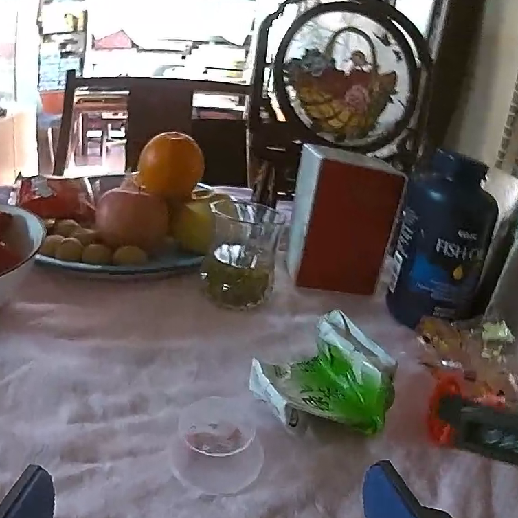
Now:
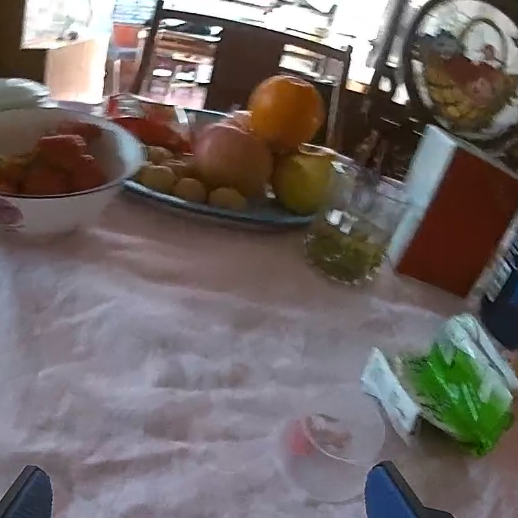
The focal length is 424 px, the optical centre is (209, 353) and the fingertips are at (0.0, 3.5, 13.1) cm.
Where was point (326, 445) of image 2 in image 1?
[215, 448]
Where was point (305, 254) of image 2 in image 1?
[203, 289]
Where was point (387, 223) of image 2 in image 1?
[271, 245]
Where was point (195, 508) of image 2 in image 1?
[102, 514]
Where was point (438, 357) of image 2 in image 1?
[323, 354]
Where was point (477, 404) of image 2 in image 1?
[359, 388]
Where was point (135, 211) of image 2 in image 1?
[52, 281]
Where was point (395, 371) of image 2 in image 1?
[279, 374]
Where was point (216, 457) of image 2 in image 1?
[120, 471]
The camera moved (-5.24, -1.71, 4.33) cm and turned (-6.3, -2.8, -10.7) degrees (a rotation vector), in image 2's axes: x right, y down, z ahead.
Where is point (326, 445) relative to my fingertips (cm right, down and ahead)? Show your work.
Same point in image 1: (215, 448)
Lens distortion: small
Corrected for the turn = (215, 448) rotated by (6.3, 2.8, 10.7) degrees = (222, 402)
Disparity in x = 222 - 326 = -104 px
Pixels from centre = 222 - 209 = 13 px
Depth = (focal length * move right - pixels from centre * move ahead) / disparity = (424 * (-5.24) - 13 * 4.33) / (-104) = (-2221.76 - 56.29) / (-104) = -2278.05 / (-104) = 21.9 cm
Right of the camera: about 6.3 cm
Down from the camera: about 5.0 cm
From the fingertips = (right, down, depth) - fingertips = (6.3, 5.0, 21.9) - (0.0, 3.5, 13.1) = (6.3, 1.5, 8.8) cm
If I closed now, would that point be between the fingertips? no
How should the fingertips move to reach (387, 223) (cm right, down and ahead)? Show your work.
Same point in image 1: (271, 245)
Lens distortion: too large to triangulate
Depth: about 30.2 cm
Right of the camera: about 14.1 cm
Down from the camera: about -10.2 cm
From the fingertips = (right, down, depth) - fingertips = (14.1, -10.2, 30.2) - (0.0, 3.5, 13.1) = (14.1, -13.7, 17.1) cm
If I closed now, would that point be between the fingertips? no
